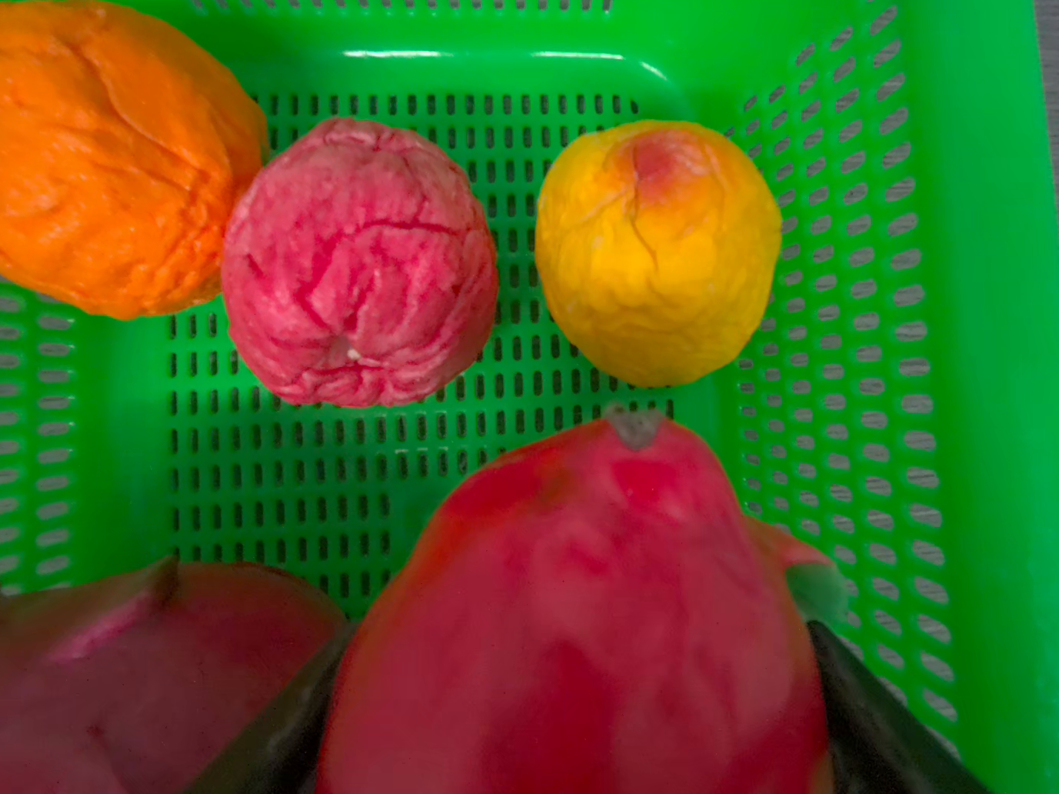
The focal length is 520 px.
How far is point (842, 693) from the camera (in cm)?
7.5
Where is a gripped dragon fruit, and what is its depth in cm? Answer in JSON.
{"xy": [578, 607], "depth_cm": 6.2}
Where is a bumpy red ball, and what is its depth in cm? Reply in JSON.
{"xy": [359, 262], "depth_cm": 11.1}
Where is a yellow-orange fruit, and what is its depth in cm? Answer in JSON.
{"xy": [659, 251], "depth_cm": 11.5}
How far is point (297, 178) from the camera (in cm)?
11.3
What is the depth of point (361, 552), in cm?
17.3
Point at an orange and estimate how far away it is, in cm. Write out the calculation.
Pixel: (84, 158)
Edges: (37, 290), (132, 8)
Apparent span = sqrt((132 - 37)^2 + (290 - 8)^2) = 298 px
Actual span ≈ 6.6 cm
Distance from the camera = focal length * actual span / apparent span = 520 * 6.6 / 298 = 11.5 cm
